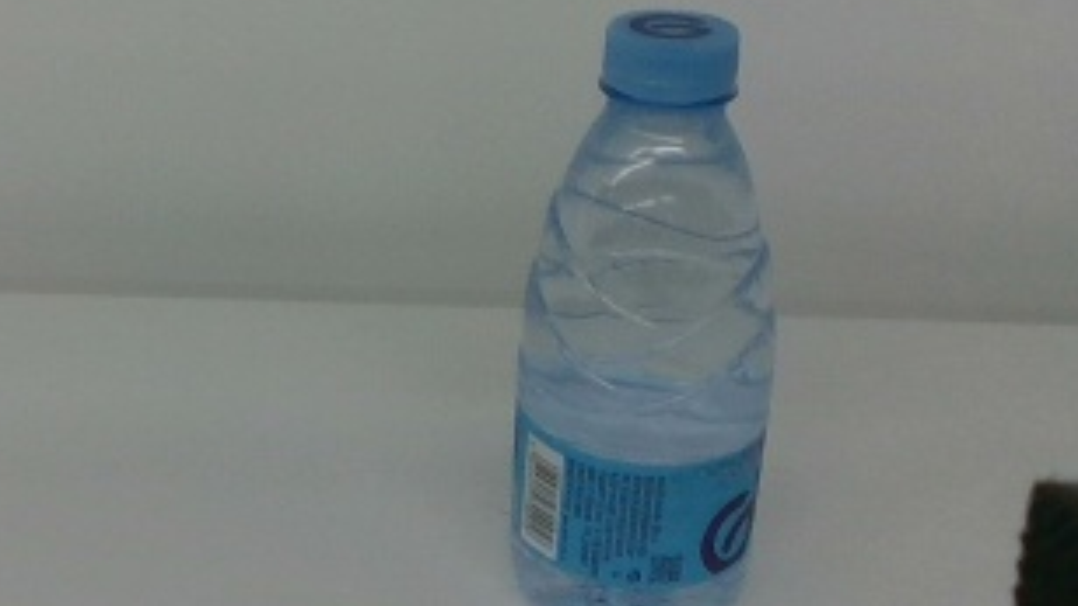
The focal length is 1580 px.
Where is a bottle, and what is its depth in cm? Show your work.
Position in the image: (645, 359)
Endpoints: (528, 323), (772, 335)
Size in pixels = √((772 - 528)² + (335 - 323)²) = 244 px
Physical size ≈ 5.9 cm
Depth = focal length × physical size / size in pixels = 1580 × 5.9 / 244 = 38.2 cm
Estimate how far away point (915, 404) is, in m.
0.551
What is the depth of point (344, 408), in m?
0.552
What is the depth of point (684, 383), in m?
0.372
